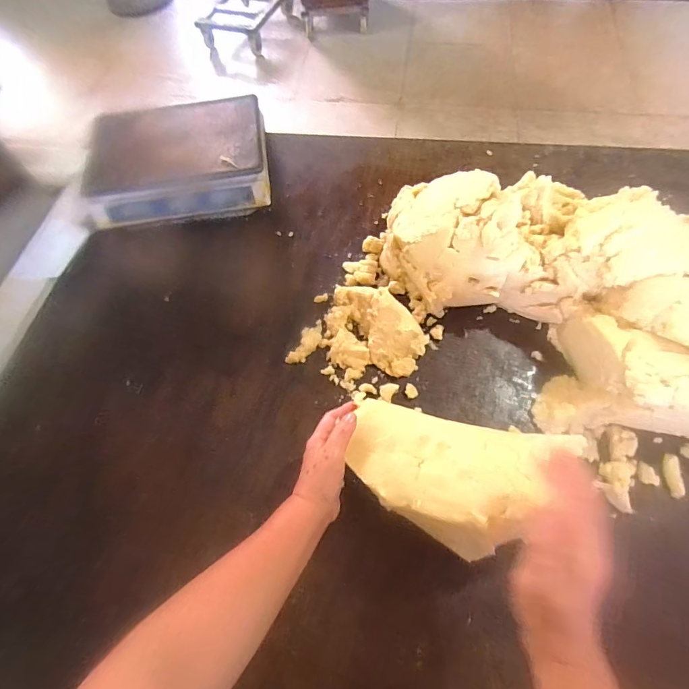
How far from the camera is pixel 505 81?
2.152m

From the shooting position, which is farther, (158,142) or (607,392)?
(158,142)

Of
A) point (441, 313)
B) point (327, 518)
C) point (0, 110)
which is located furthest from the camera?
point (0, 110)

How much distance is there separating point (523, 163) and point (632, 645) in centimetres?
84.1

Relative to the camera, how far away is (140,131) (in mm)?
817

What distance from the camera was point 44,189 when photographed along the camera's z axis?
2.897 ft

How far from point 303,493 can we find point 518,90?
8.036 ft

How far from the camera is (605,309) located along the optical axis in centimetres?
58.1

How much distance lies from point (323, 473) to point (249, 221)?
596 mm

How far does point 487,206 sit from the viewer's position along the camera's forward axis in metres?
0.602

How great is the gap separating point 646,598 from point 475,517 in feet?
1.117

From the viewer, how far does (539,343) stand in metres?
0.667

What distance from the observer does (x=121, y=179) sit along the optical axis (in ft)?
2.634

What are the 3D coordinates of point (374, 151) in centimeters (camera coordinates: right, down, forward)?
(6.7, -43.1, 89.5)

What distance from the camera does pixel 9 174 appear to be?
30.07 inches

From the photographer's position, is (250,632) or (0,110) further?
(0,110)

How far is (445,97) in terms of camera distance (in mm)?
2206

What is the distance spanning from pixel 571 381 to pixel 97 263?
0.899 m

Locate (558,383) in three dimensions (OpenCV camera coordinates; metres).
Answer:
(0.326, 0.060, 0.611)

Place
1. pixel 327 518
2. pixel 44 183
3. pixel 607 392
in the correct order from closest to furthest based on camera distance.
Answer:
pixel 327 518 → pixel 607 392 → pixel 44 183

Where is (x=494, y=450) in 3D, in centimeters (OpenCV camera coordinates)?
(16.7, 11.8, 44.8)

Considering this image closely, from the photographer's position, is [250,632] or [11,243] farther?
[11,243]

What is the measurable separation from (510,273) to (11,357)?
86.8 centimetres
